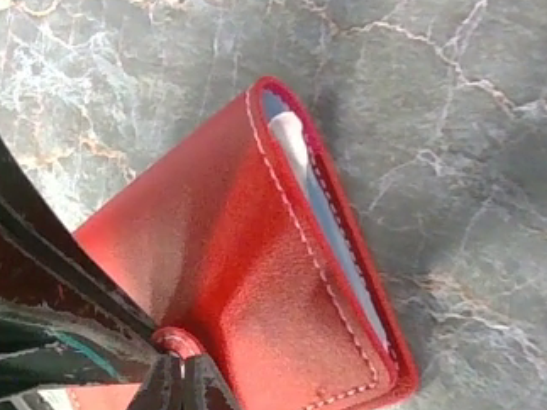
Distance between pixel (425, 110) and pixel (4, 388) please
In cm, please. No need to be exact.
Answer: about 11 centimeters
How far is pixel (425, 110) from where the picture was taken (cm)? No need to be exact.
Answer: about 16 centimeters
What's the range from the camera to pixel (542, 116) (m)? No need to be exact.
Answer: about 0.14 meters
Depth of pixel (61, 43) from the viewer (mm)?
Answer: about 230 millimeters
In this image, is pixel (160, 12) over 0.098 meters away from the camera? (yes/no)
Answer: yes
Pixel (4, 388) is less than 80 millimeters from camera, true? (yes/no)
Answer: no
